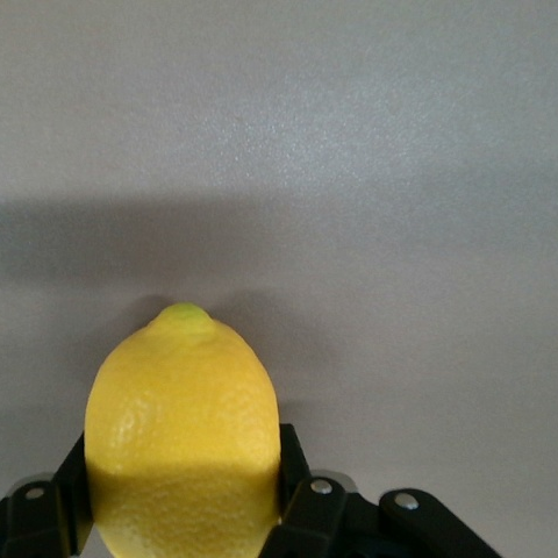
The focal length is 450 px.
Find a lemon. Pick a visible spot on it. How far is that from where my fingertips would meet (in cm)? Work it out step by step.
Where the fingertips would meet: at (189, 444), depth ≈ 16.4 cm
Lemon: at (184, 442), depth ≈ 11.8 cm
Ahead = object depth - fingertip depth = 11.8 - 16.4 = -4.6 cm
Right of the fingertips ≈ 0.2 cm
Down from the fingertips ≈ -1.7 cm
Straight-line distance = sqrt(ahead^2 + right^2 + down^2) = sqrt((-4.6)^2 + 0.2^2 + (-1.7)^2) = 4.9 cm
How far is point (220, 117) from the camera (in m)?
0.148
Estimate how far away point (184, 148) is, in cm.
14.9
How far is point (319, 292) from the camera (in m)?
0.159
